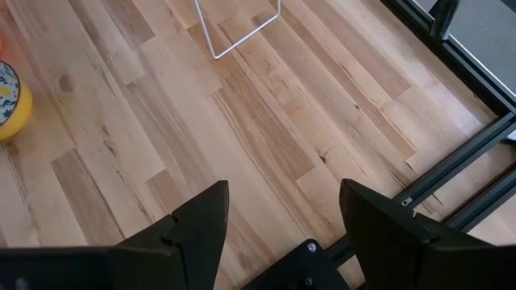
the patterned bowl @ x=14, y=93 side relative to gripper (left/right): left
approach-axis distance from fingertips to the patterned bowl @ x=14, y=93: 231mm
